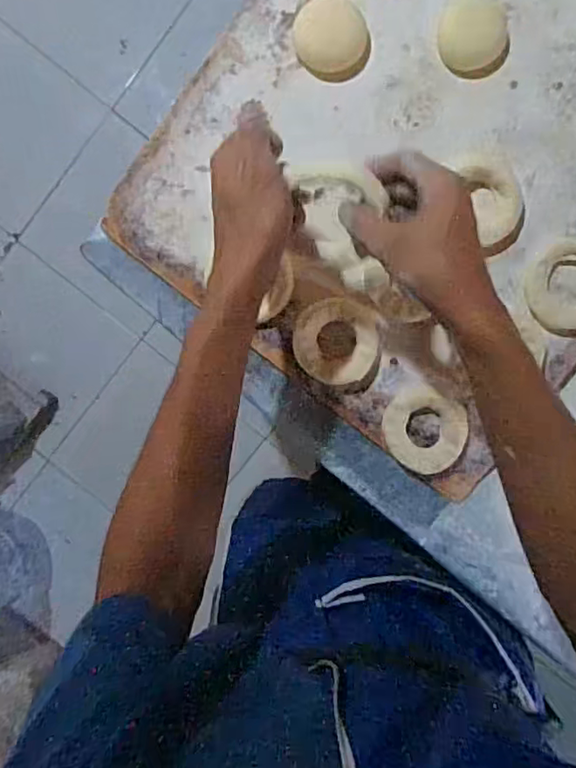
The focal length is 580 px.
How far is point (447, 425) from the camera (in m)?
0.519
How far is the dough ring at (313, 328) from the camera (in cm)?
51.6
